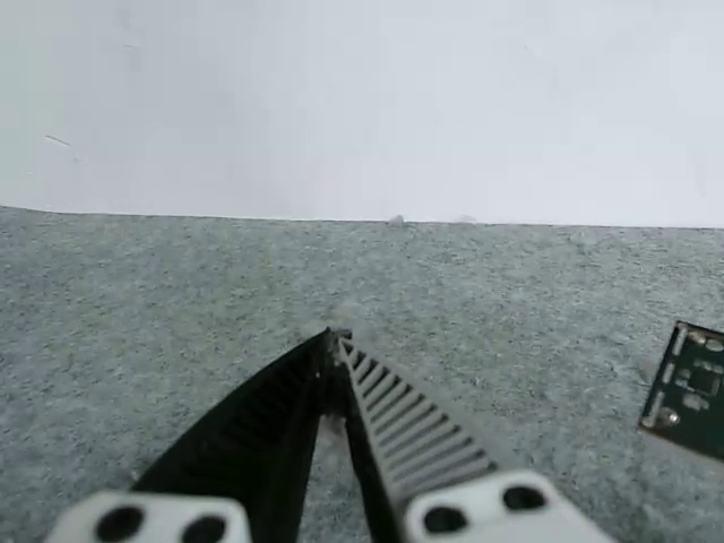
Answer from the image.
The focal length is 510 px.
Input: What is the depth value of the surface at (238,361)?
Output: Approximately 0.32 metres.
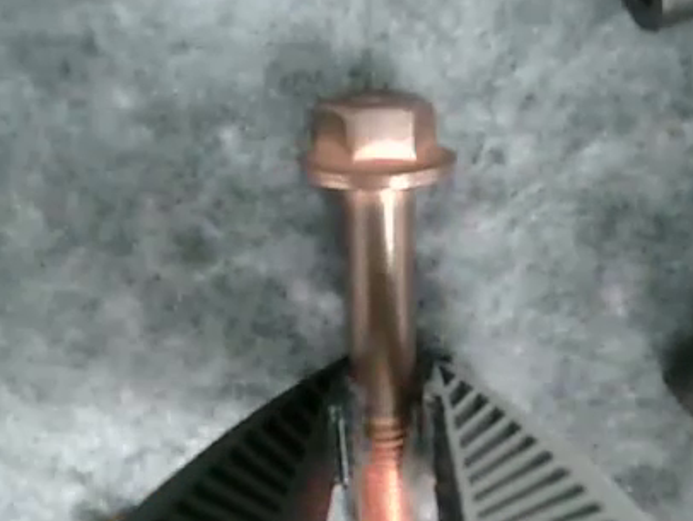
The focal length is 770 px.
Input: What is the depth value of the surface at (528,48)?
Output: Approximately 0.10 metres.
